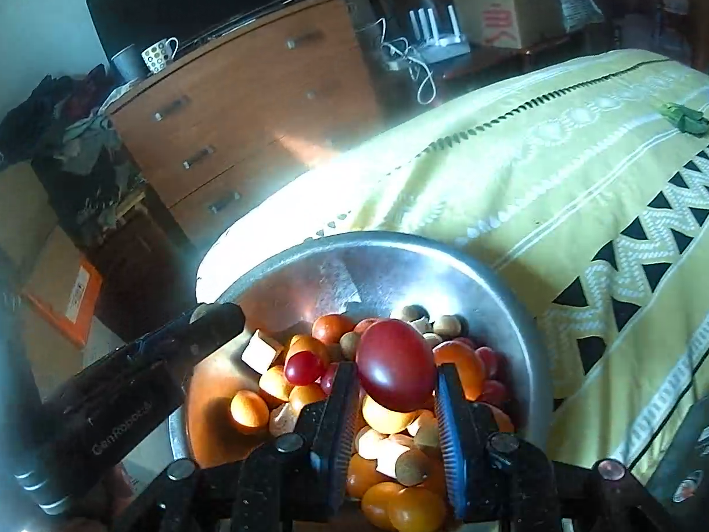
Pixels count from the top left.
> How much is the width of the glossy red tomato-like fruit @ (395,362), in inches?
1.0 in
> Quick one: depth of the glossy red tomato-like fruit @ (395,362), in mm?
106 mm
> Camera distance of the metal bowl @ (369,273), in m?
0.327 m
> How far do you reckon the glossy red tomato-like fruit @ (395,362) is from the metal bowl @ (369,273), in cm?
22.5 cm
